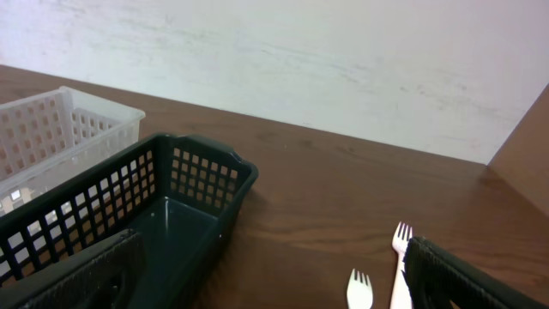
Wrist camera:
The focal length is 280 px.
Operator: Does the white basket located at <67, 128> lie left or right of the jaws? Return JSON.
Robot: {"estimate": "left"}
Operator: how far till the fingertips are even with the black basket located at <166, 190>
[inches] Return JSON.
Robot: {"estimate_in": 8.5}
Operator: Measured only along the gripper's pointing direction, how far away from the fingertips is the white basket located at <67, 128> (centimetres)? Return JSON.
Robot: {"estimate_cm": 25.7}
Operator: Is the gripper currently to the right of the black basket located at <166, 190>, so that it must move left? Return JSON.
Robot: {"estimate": true}
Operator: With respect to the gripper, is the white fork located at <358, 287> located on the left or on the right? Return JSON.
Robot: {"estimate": "right"}
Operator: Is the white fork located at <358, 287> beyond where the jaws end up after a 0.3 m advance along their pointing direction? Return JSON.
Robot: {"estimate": false}
